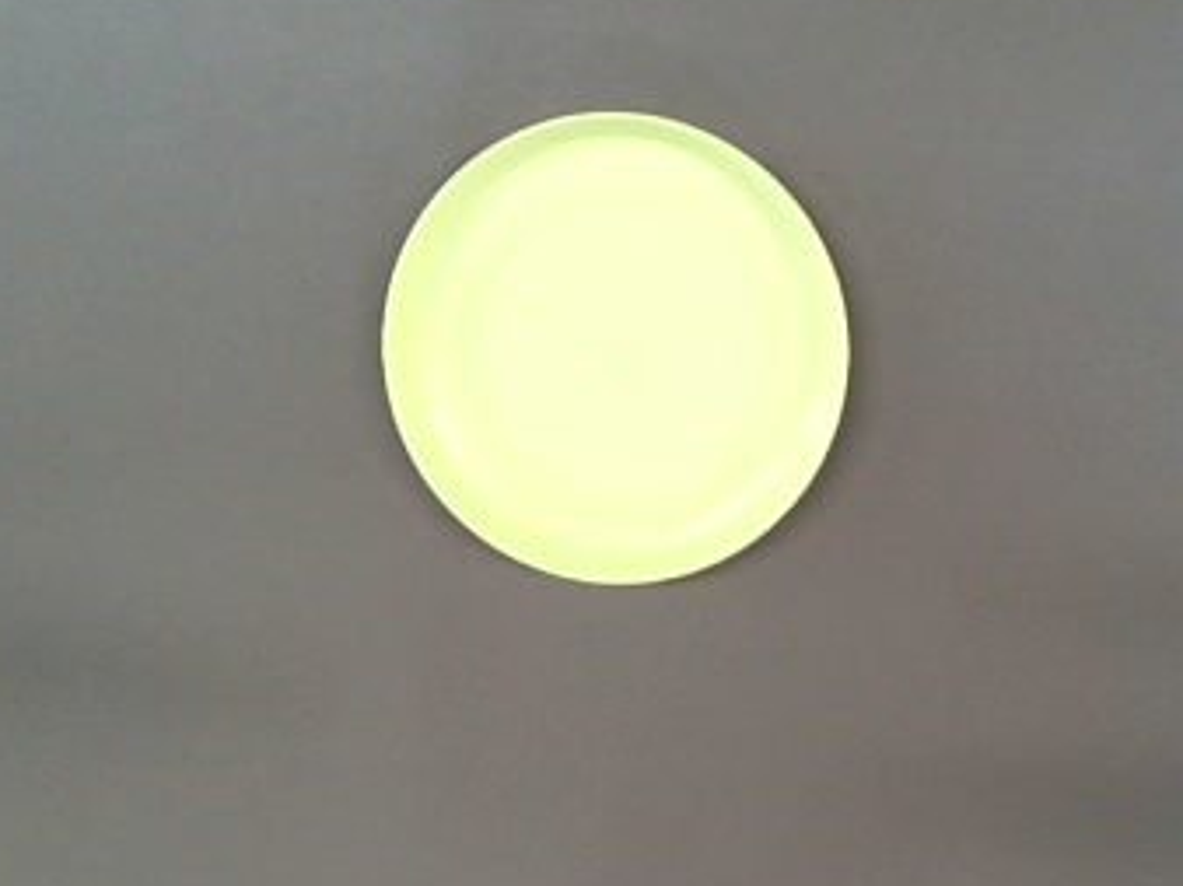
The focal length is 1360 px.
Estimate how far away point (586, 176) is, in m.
0.529
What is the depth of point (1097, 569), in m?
0.571
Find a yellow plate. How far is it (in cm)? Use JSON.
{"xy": [610, 320], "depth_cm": 54.7}
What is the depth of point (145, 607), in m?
0.592
